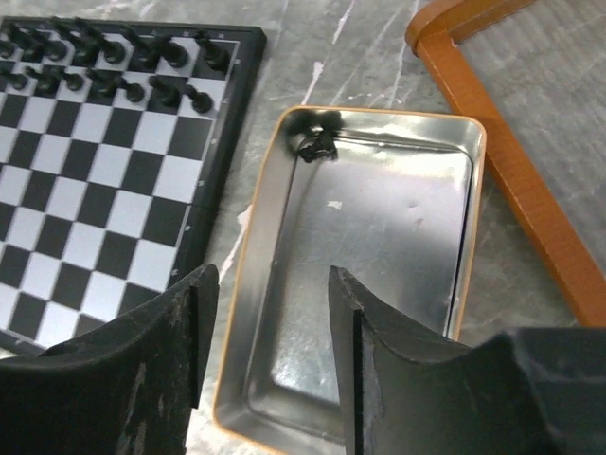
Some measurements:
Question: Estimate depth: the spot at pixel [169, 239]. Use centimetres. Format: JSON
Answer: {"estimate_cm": 28.8}

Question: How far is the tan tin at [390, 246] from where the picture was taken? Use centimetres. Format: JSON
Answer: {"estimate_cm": 26.1}

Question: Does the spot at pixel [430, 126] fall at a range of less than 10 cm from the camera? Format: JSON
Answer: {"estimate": false}

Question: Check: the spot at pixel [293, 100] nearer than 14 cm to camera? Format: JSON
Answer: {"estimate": false}

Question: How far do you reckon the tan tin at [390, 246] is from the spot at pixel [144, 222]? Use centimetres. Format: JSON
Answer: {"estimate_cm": 17.5}

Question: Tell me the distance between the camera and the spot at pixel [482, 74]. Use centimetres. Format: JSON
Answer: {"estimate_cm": 26.8}

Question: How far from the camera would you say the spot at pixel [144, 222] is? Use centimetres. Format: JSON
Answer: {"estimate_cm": 29.6}

